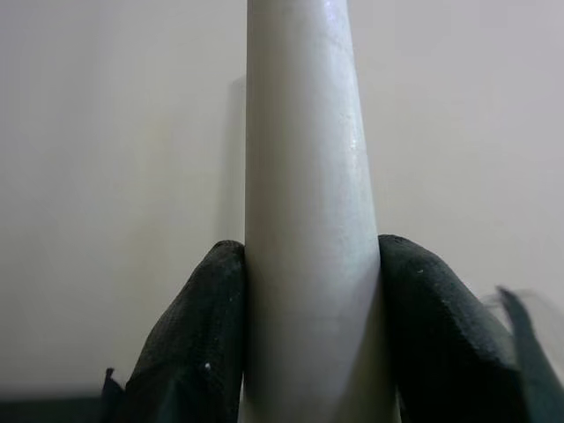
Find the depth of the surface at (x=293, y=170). The surface at (x=293, y=170) is at a depth of 8.2 cm.
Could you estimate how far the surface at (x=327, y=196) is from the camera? Relative to the camera, the surface at (x=327, y=196) sits at a depth of 8.1 cm.
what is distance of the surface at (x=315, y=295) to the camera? The surface at (x=315, y=295) appears at a camera distance of 7.5 cm.
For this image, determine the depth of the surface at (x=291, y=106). Looking through the camera, the surface at (x=291, y=106) is about 8.4 cm away.
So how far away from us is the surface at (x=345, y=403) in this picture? The camera's distance to the surface at (x=345, y=403) comes out to 7.0 cm.
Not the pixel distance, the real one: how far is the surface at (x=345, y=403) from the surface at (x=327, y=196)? The straight-line distance between the surface at (x=345, y=403) and the surface at (x=327, y=196) is 4.2 cm.
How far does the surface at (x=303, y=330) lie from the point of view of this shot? From where the picture was taken, the surface at (x=303, y=330) is about 7.4 cm away.
